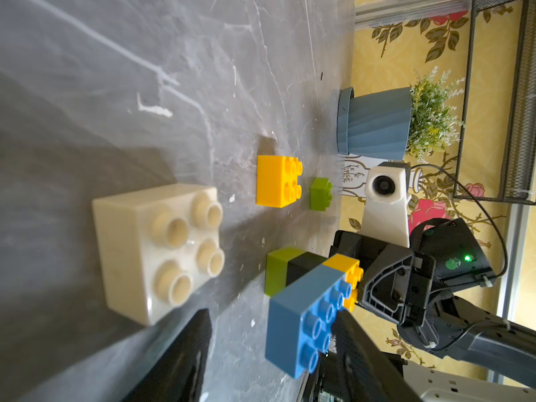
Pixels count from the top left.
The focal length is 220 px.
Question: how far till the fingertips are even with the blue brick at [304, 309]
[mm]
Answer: 6 millimeters

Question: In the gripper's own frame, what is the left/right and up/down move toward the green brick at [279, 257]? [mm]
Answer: right 9 millimeters, down 29 millimeters

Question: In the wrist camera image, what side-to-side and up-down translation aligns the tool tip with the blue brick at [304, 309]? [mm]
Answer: right 16 millimeters, up 0 millimeters

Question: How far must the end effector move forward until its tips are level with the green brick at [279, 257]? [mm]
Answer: 72 millimeters

